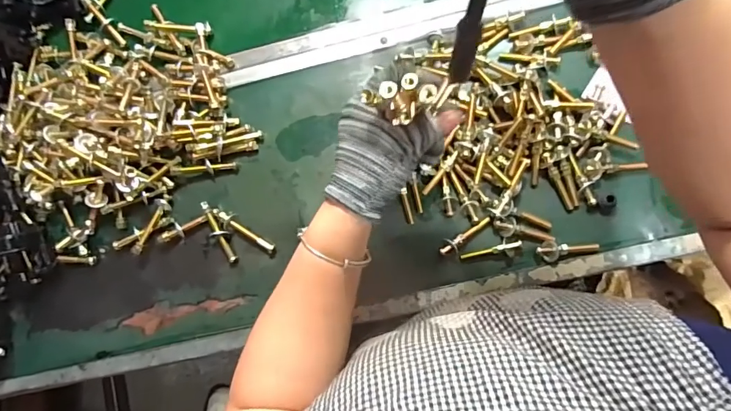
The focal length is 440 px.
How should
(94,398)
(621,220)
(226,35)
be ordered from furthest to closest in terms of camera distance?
(94,398), (226,35), (621,220)

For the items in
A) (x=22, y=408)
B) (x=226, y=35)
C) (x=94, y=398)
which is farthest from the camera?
(x=94, y=398)

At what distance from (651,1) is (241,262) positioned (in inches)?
16.80

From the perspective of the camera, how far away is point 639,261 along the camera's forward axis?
45.2 centimetres

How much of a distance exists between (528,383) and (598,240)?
298 millimetres

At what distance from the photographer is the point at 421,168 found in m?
0.468

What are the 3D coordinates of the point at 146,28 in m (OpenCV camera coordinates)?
(-0.247, -0.200, 0.501)

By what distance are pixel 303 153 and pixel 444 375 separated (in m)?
0.309

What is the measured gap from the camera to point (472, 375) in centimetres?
24.4

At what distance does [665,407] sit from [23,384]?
61.9cm

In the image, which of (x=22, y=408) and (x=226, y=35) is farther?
(x=22, y=408)

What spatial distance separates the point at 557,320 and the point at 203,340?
0.374 meters

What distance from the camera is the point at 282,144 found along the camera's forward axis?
0.497m

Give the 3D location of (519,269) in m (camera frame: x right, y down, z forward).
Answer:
(0.159, 0.066, 0.460)

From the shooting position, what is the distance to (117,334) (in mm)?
502

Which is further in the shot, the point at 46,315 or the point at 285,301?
the point at 46,315

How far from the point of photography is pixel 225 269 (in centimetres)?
49.2

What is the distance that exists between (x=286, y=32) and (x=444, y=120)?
0.860 feet

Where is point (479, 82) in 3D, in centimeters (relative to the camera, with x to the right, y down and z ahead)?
(12.0, -13.0, 46.8)

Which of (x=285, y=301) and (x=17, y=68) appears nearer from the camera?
(x=285, y=301)

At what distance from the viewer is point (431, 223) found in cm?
47.3

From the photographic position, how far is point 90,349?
497mm

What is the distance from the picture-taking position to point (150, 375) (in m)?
1.220
